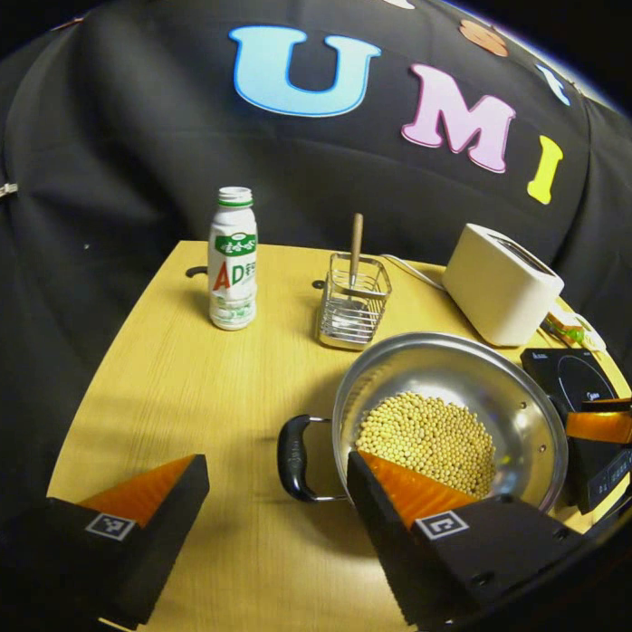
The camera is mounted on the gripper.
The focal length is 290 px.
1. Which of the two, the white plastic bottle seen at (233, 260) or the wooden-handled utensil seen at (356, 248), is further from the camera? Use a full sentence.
Of the pair the white plastic bottle seen at (233, 260) and the wooden-handled utensil seen at (356, 248), the one farther out is the wooden-handled utensil.
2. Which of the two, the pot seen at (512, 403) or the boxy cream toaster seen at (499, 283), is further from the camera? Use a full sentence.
Of the pair the pot seen at (512, 403) and the boxy cream toaster seen at (499, 283), the one farther out is the boxy cream toaster.
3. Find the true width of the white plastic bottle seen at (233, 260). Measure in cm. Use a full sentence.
To fit around the white plastic bottle seen at (233, 260), the fingers should spread 5.6 cm.
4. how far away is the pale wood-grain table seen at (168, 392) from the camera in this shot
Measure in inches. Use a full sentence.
The distance between the lens and the pale wood-grain table seen at (168, 392) is 11.4 in.
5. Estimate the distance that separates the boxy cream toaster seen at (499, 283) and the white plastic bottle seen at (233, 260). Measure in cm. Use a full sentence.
The distance from the boxy cream toaster seen at (499, 283) to the white plastic bottle seen at (233, 260) is 42.2 cm.
